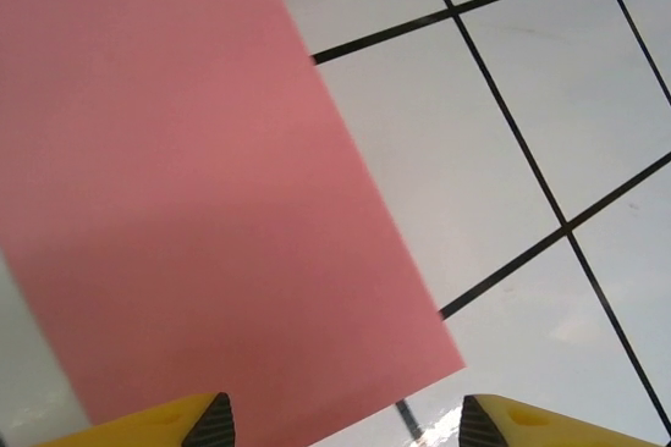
Along the tool's pointing axis, how far past the tip is the pink sheet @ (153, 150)? Tell me briefly. 72 mm along the approach axis.
In gripper terms, how much left/right and up/down until the tool tip points at the pink sheet? Tell me briefly. Jog 58 mm left and 32 mm up.
